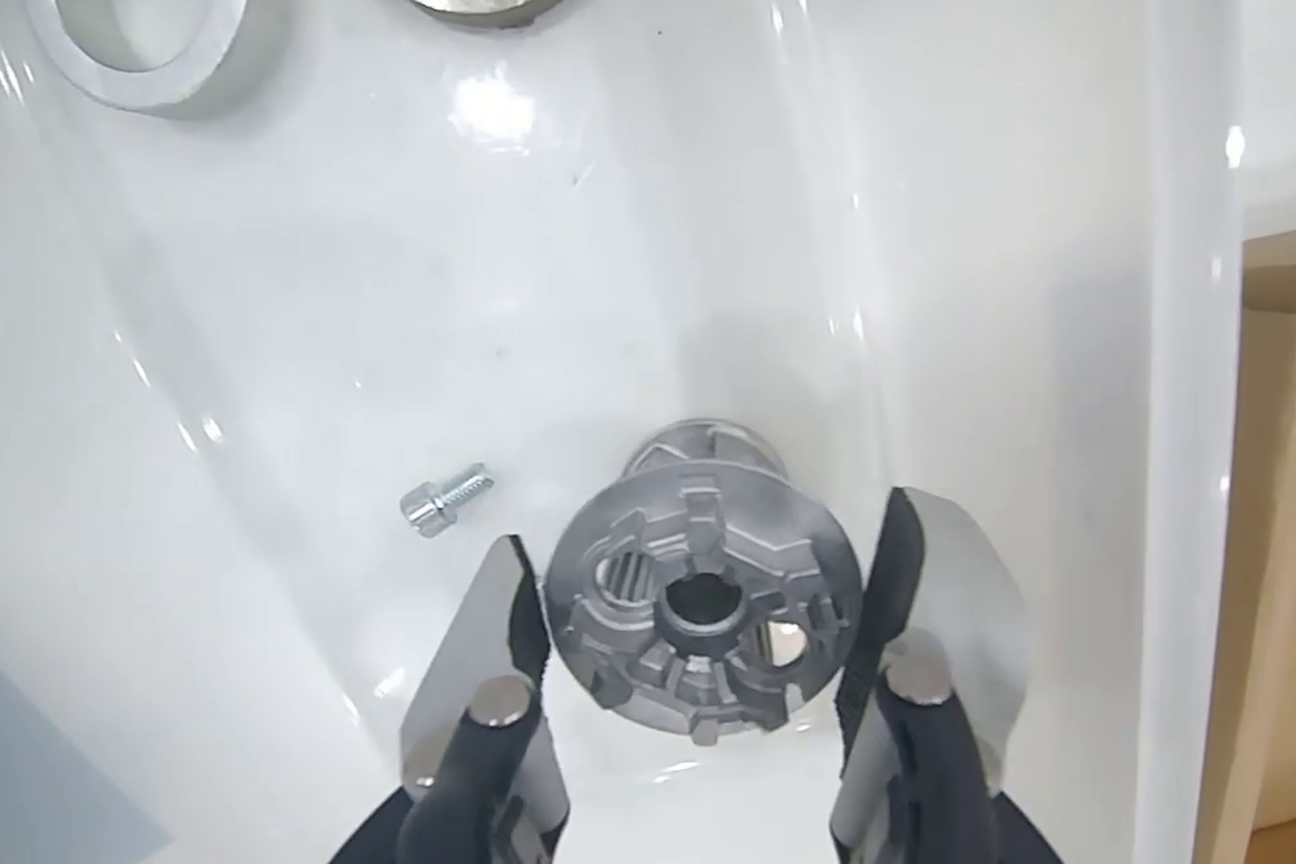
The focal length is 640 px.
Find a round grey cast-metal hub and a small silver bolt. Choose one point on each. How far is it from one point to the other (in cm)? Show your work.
Round grey cast-metal hub: pixel (704, 588), depth ≈ 11.3 cm
Small silver bolt: pixel (429, 507), depth ≈ 17.0 cm
Offset in the image plane ≈ 7.6 cm
Depth offset = 17.0 - 11.3 = 5.7 cm
Total distance = √(offset in the image plane² + depth offset²) = √(7.6² + 5.7²) = 9.5 cm
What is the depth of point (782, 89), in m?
0.134
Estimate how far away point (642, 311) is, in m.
0.154
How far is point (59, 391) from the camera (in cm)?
15.7
